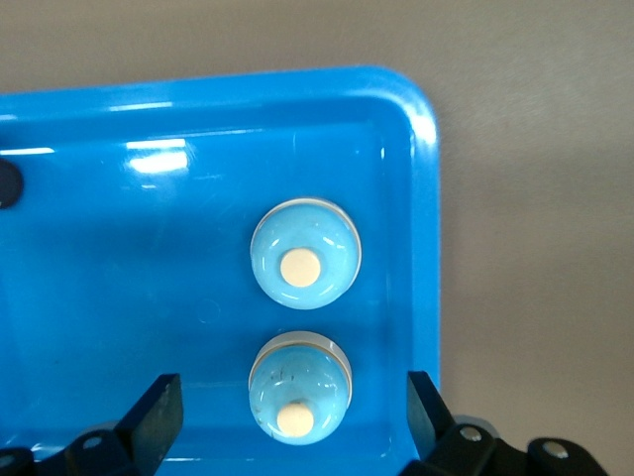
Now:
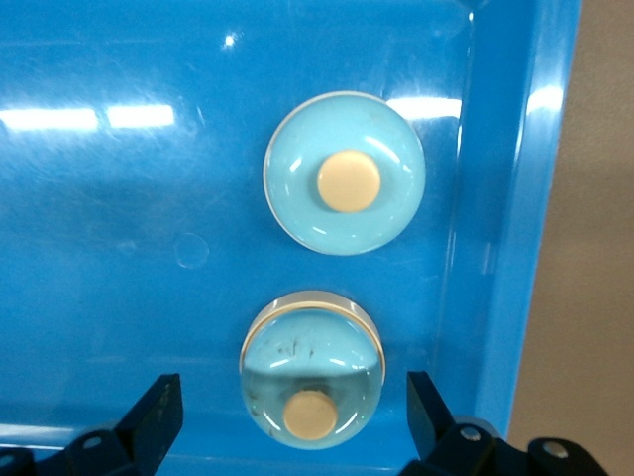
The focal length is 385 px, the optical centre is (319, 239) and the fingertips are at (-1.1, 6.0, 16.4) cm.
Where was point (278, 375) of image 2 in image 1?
[272, 394]
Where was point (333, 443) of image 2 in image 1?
[315, 439]
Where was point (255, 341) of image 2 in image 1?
[256, 371]
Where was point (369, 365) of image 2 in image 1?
[338, 382]
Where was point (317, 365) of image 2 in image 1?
[297, 386]
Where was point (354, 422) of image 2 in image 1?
[328, 423]
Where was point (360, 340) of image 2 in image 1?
[329, 365]
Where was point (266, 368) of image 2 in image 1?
[264, 389]
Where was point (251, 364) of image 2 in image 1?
[254, 387]
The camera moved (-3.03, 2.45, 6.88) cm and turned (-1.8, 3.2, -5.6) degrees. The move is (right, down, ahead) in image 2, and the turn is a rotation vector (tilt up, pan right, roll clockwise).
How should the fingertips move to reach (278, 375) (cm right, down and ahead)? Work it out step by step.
Same point in image 1: (272, 394)
Lens distortion: small
Corrected for the turn = (272, 394) rotated by (1.8, -3.2, 5.6) degrees = (236, 375)
Shift in x = 236 - 278 = -42 px
Pixels from centre = 236 - 319 = -83 px
Depth = (focal length × move right - pixels from centre × move ahead) / shift = (385 × (-3.03) - (-83) × 6.88) / (-42) = (-1166.55 - (-571.04)) / (-42) = -595.51 / (-42) = 14.2 cm
Right of the camera = (x - centre x) × depth / focal length = (278 - 319) × 14.2 / 385 = -1.5 cm
Down from the camera = (y - centre y) × depth / focal length = (375 - 239) × 14.2 / 385 = 5.0 cm
From the fingertips = (right, down, depth) - fingertips = (-1.5, 5.0, 14.2) - (-1.1, 6.0, 16.4) = (-0.4, -1.0, -2.2) cm
Would closing now pinch that exact spot? maybe
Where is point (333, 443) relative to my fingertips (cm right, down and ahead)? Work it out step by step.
Same point in image 1: (315, 439)
Lens distortion: small
Corrected for the turn = (315, 439) rotated by (1.8, -3.2, 5.6) degrees = (275, 422)
Shift in x = 275 - 333 = -58 px
Pixels from centre = 275 - 319 = -44 px
Depth = (focal length × move right - pixels from centre × move ahead) / shift = (385 × (-3.03) - (-44) × 6.88) / (-58) = (-1166.55 - (-302.72)) / (-58) = -863.83 / (-58) = 14.9 cm
Right of the camera = (x - centre x) × depth / focal length = (333 - 319) × 14.9 / 385 = 0.5 cm
Down from the camera = (y - centre y) × depth / focal length = (443 - 239) × 14.9 / 385 = 7.9 cm
From the fingertips = (right, down, depth) - fingertips = (0.5, 7.9, 14.9) - (-1.1, 6.0, 16.4) = (1.6, 1.9, -1.5) cm
Would closing now pinch that exact spot? no
